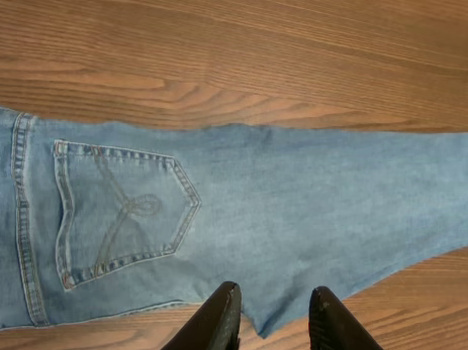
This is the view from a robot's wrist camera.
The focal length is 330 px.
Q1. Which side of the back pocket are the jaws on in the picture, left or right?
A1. right

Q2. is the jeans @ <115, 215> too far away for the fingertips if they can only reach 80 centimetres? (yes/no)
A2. no

